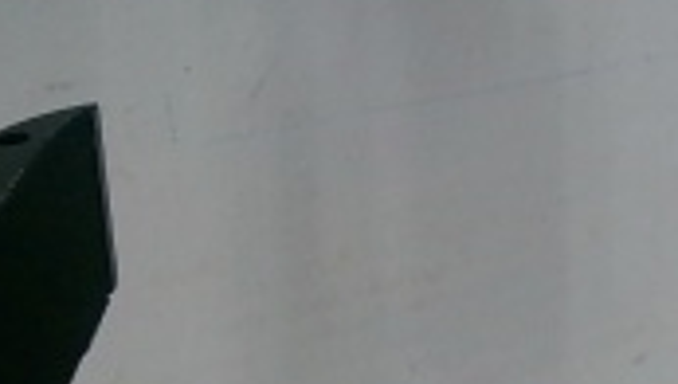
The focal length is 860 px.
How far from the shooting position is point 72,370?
9.6 cm

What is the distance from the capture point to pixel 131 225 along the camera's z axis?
0.781ft

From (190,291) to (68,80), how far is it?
0.223 feet

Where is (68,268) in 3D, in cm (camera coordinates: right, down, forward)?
(-2.9, 0.8, 9.4)

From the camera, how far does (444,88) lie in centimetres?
24.8

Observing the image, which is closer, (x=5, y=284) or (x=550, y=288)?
(x=5, y=284)

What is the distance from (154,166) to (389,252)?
0.073 meters

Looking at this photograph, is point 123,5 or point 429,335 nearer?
point 123,5

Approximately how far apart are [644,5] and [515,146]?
59 millimetres

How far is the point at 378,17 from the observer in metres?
0.238

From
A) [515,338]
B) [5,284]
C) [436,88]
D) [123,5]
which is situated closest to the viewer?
[5,284]

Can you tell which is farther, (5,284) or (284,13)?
(284,13)

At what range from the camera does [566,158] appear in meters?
0.261

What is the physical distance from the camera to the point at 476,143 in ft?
0.832

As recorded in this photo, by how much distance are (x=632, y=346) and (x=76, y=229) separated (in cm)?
22.8

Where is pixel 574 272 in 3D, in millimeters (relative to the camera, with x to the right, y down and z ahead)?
(74, 25, 271)

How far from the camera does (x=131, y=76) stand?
0.748ft

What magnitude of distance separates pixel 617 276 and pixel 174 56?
15.4cm

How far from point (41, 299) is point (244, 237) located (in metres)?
0.159

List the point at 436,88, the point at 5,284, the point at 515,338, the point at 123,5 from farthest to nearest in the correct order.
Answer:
the point at 515,338, the point at 436,88, the point at 123,5, the point at 5,284

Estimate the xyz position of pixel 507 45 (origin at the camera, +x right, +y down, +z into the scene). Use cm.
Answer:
(5.0, -4.4, 24.8)

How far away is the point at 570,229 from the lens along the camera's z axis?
0.267 metres

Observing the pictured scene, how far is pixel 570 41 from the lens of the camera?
9.93 inches
